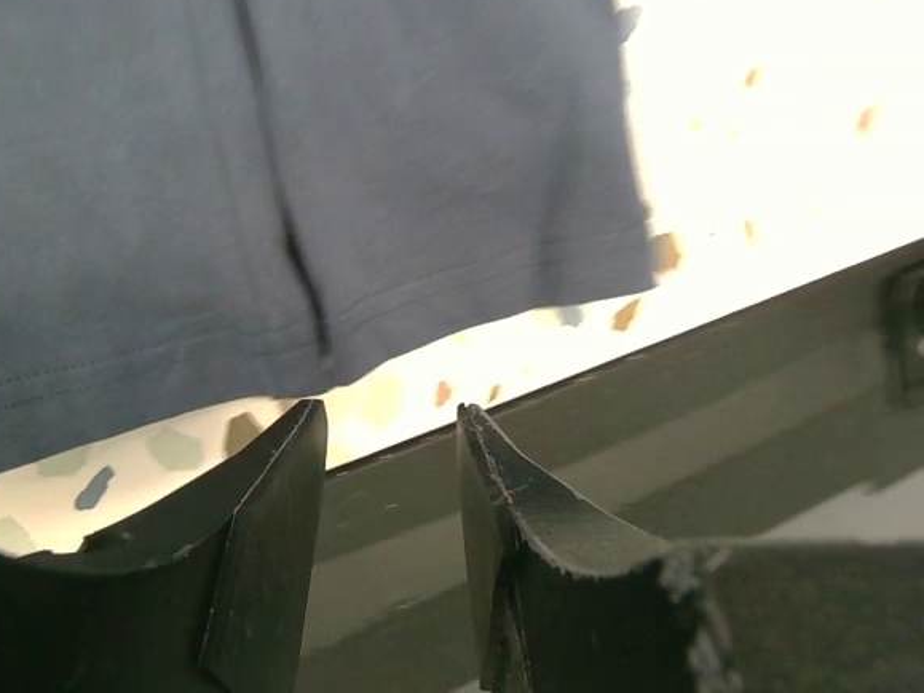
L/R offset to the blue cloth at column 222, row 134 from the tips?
Estimate: 5.1 cm to the left.
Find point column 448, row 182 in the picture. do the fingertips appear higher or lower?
In the picture, the fingertips appear lower than point column 448, row 182.
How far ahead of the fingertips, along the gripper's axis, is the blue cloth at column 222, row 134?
Looks like 8.1 cm.
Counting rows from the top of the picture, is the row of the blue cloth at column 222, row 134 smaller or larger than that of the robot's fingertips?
The row number is smaller for the blue cloth at column 222, row 134.
